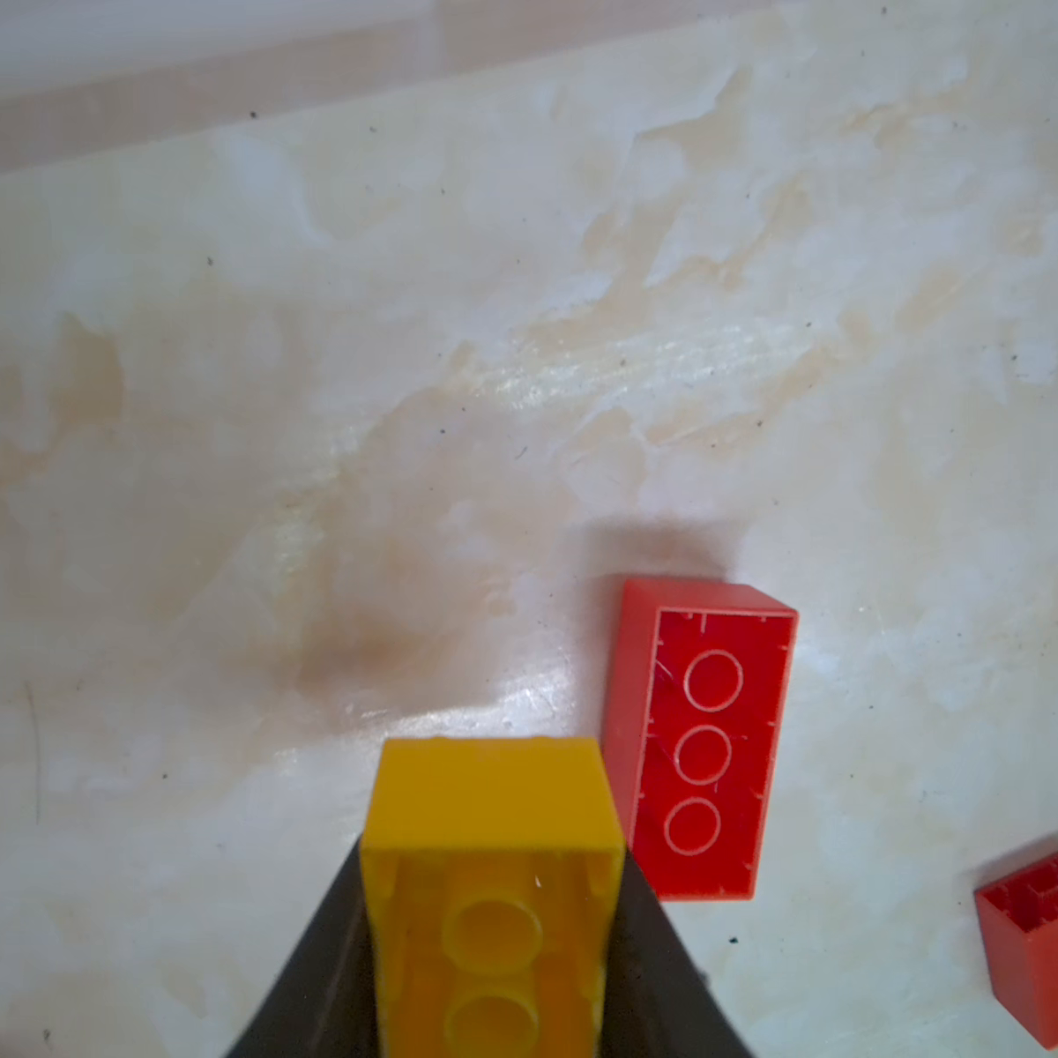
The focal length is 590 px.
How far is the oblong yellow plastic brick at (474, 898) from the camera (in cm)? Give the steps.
Actual size ≈ 3.1 cm
Edge pixels: (366, 898), (615, 898)
Apparent size = 615 - 366 = 249 px
Depth = focal length * actual size / apparent size = 590 * 3.1 / 249 = 7.3 cm
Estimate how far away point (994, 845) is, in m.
0.17
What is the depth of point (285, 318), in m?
0.12
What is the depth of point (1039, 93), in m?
0.14
